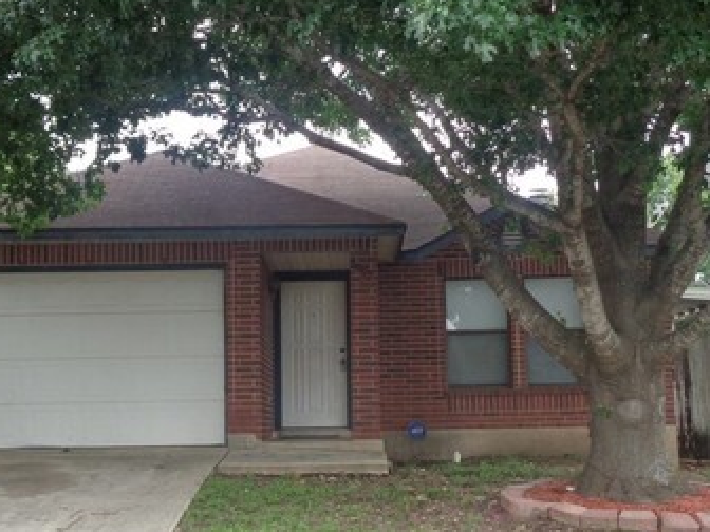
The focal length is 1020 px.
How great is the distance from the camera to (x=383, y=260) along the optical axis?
12.6 meters

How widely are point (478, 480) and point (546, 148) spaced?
3.51 m

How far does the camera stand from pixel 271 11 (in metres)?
7.13

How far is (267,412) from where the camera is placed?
11963 millimetres

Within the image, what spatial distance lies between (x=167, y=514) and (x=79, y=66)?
3715 millimetres

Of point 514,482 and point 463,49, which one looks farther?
point 514,482

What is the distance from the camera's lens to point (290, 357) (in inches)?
508

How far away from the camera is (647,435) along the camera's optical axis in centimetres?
831

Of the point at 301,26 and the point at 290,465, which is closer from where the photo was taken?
the point at 301,26

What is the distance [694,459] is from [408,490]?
5.65 meters

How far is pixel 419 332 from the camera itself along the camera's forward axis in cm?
1267

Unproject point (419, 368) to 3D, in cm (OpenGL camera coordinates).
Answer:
(79, -127, -1263)

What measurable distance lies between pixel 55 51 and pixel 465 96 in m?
3.02

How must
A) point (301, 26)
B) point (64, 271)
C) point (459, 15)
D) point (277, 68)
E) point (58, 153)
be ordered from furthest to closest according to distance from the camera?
point (64, 271) → point (58, 153) → point (277, 68) → point (301, 26) → point (459, 15)

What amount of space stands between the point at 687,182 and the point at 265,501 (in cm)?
445

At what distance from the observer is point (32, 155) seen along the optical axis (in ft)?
31.2

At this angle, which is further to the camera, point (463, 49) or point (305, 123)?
point (305, 123)

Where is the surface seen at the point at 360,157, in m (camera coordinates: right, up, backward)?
(0.04, 1.00, -9.50)

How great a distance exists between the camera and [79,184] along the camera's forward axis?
1071 cm

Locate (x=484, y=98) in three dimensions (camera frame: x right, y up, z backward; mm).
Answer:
(992, 1282, -7954)

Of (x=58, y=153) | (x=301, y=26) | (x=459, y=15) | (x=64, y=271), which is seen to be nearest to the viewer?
(x=459, y=15)

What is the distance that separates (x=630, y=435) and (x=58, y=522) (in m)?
4.75

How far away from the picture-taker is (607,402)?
848 cm
